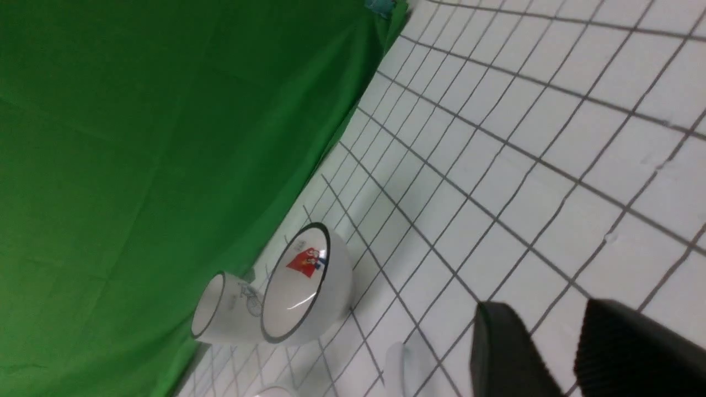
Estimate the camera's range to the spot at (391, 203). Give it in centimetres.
47.3 cm
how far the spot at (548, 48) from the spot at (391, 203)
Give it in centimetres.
18.7 cm
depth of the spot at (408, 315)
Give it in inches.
15.0 in
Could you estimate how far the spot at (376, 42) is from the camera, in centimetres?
62.1 cm
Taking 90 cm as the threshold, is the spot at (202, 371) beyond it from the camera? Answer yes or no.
no
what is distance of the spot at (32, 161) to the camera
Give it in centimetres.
58.6 cm
